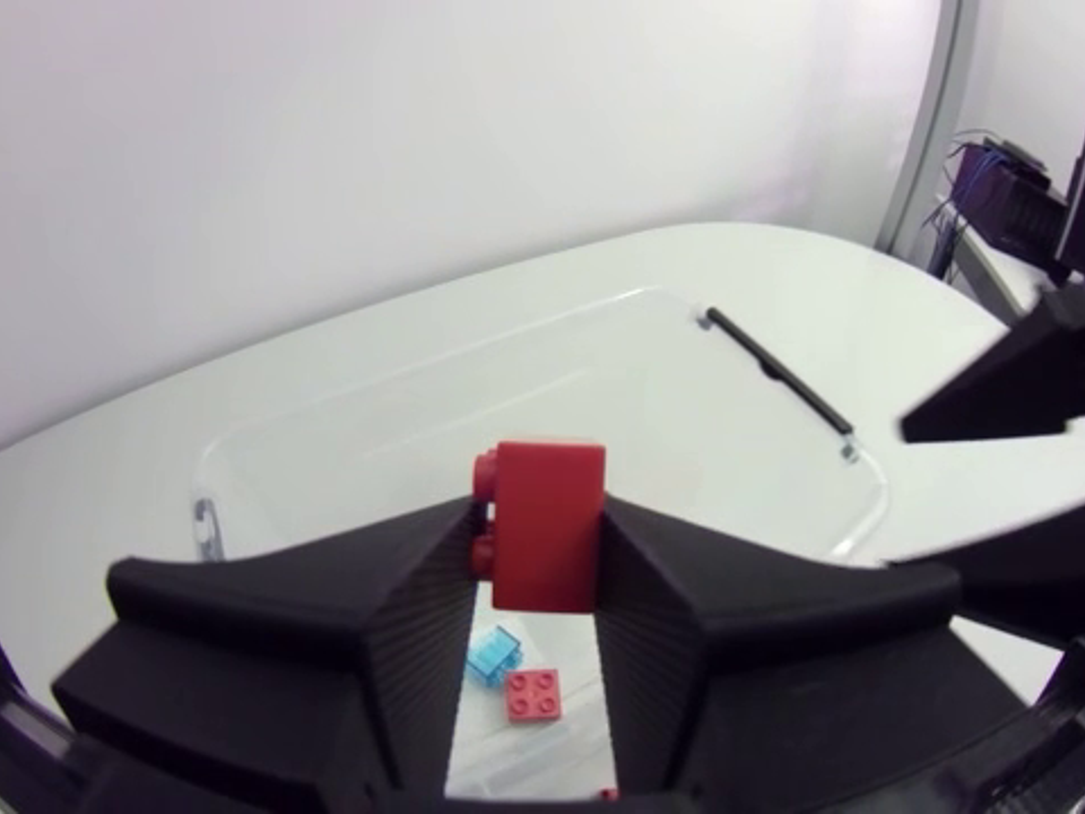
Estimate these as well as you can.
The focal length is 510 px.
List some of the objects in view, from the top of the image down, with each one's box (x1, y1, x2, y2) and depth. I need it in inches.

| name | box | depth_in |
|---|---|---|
| clear plastic tray | [194, 289, 886, 561] | 12.2 |
| blue toy brick | [466, 626, 522, 687] | 10.9 |

